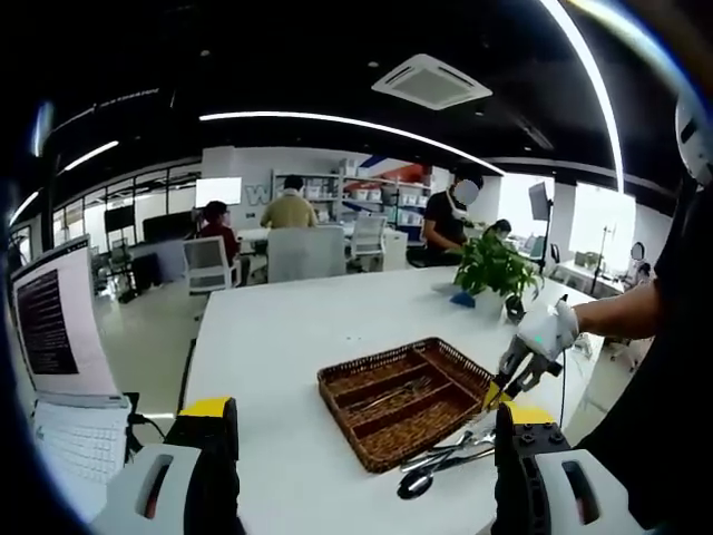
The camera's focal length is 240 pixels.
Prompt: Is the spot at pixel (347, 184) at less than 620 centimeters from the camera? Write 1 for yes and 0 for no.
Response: 1

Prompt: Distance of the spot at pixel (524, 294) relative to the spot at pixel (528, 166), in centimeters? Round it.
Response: Around 466 centimeters.

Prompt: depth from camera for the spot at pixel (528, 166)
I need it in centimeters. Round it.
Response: Around 383 centimeters.

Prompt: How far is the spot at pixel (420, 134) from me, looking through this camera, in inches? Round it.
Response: Around 144 inches.

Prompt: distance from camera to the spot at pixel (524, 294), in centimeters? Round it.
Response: Around 115 centimeters.

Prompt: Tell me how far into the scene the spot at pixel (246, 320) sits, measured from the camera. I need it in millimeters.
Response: Around 741 millimeters.

